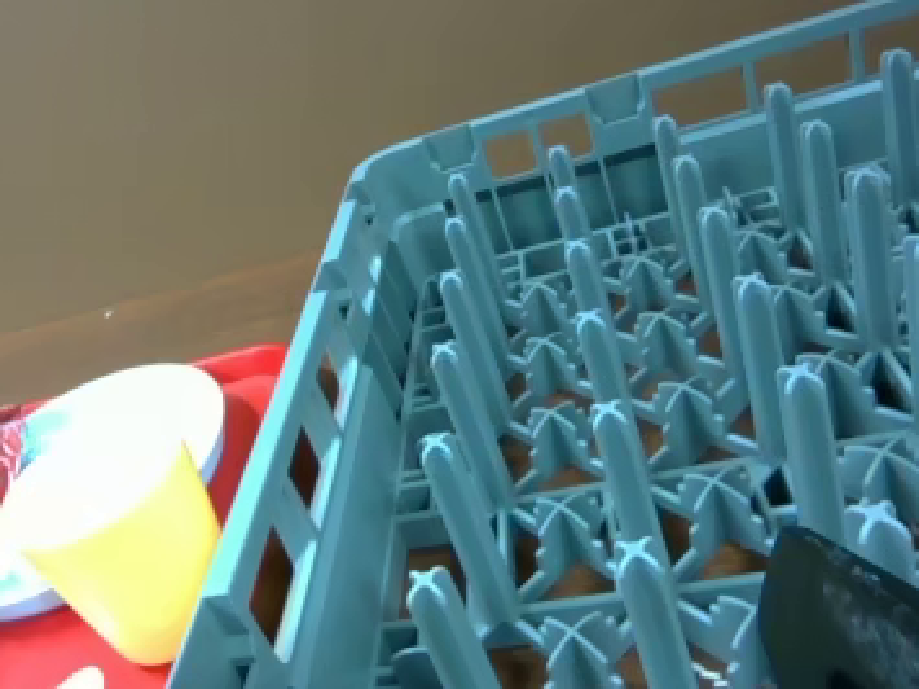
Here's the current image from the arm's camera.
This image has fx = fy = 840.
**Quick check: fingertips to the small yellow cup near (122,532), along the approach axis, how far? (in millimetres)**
157 millimetres along the approach axis.

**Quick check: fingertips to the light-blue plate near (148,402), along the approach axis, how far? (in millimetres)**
349 millimetres along the approach axis.

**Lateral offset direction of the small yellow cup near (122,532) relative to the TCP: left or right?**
Should be left.

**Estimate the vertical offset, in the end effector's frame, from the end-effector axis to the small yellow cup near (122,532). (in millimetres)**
It's 141 millimetres down in the gripper's frame.

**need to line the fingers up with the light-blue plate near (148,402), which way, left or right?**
Hmm, left.

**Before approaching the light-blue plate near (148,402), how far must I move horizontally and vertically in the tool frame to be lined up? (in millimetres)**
The gripper should go 129 millimetres left and 218 millimetres down.

